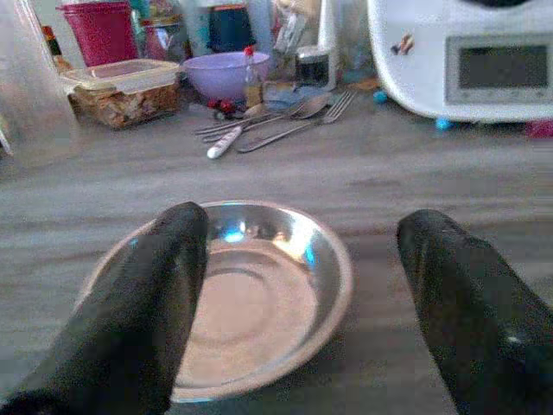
Operator: For this image, determine the depth of the steel bowl at (x=233, y=295). Use mm. Number only.
Robot: 197
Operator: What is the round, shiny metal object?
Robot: A shallow steel bowl
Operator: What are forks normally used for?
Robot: They are used for picking up and eating food.
Operator: the surface at (x=401, y=12) or the surface at (x=461, y=277) nearer to camera
Robot: surface at (x=461, y=277)
Operator: What's the camera's distance to the surface at (x=272, y=143) in mm? Number only.
Robot: 390
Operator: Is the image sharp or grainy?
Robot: Grainy and a bit blurry
Operator: Guess how far the surface at (x=129, y=233) is from the lens. Use mm. Number only.
Robot: 256
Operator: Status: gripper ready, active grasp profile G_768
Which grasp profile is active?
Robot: G_768
